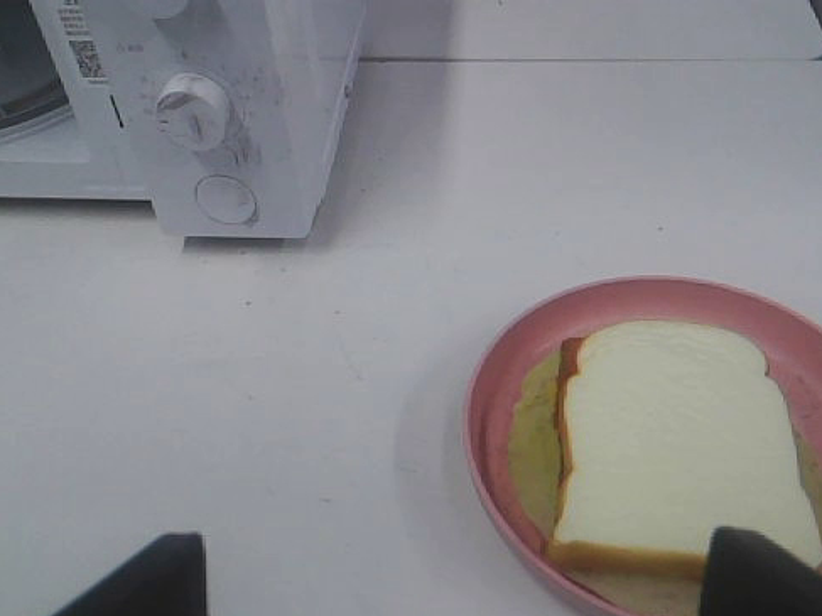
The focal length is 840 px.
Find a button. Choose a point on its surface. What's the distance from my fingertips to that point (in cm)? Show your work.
Where the fingertips would meet: at (455, 590), depth: about 12.0 cm
Button: at (227, 201), depth: about 50.5 cm
Forward = object depth - fingertip depth = 50.5 - 12.0 = 38.5 cm
Right of the fingertips: about -13.6 cm
Down from the fingertips: about -13.3 cm
Total distance = sqrt(forward^2 + right^2 + down^2) = sqrt(38.5^2 + (-13.6)^2 + (-13.3)^2) = 42.9 cm
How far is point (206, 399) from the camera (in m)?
0.46
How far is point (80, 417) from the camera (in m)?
0.45
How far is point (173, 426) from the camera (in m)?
0.45
